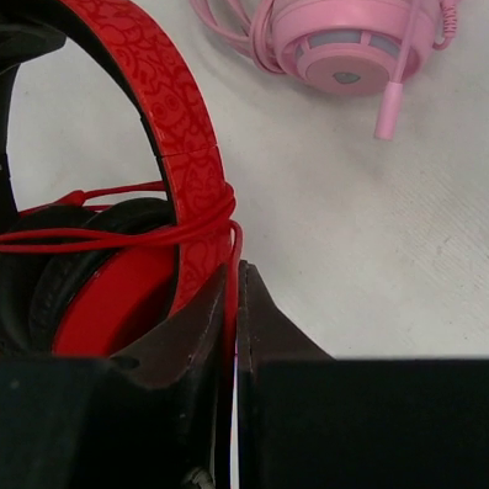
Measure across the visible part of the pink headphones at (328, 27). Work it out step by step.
Real span: about 16.7 cm
Opposite edges: (208, 27), (456, 27)
Span in the image = 456 - 208 = 248 px
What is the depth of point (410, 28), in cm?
27.0
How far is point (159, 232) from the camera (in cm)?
17.5
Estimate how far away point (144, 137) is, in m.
0.406
